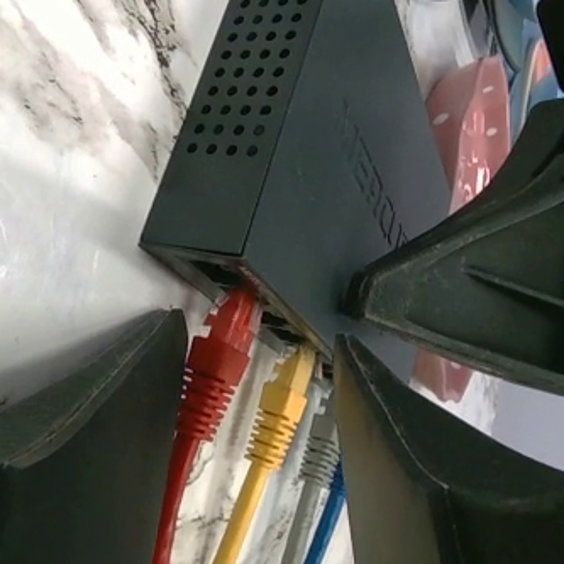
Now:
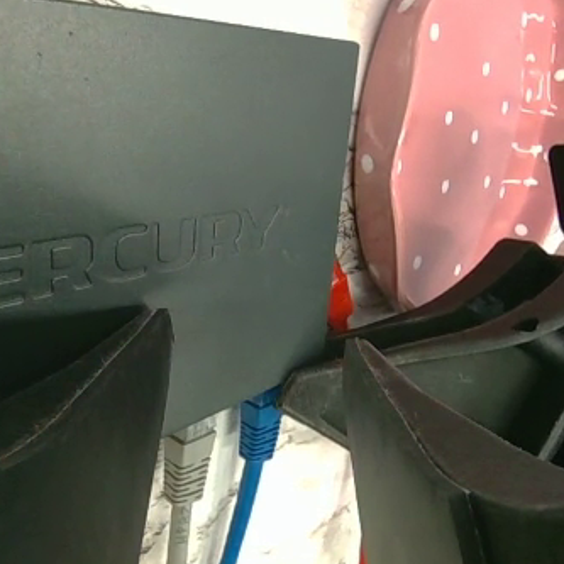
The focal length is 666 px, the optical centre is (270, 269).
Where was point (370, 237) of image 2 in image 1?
hidden
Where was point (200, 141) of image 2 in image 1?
[397, 157]
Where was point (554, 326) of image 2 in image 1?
moved
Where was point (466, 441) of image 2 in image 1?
on the gripper
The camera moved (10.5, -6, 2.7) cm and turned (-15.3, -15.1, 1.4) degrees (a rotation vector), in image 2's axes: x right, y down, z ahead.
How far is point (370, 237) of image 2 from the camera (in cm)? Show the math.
In image 1: hidden, so can't triangulate
Estimated depth ≈ 24.8 cm
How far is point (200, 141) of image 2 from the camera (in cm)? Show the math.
In image 1: (397, 157)
Lens distortion: small
Corrected for the turn = (397, 157) rotated by (15.3, 15.1, -1.4) degrees = (611, -68)
Disparity in x = 611 - 200 = 411 px
Pixels from centre = 611 - 270 = 341 px
Depth = (focal length × move right - pixels from centre × move ahead) / disparity = (666 × 10.5 - 341 × 2.7) / 411 = (6993 - 920.7) / 411 = 6072.3 / 411 = 14.8 cm
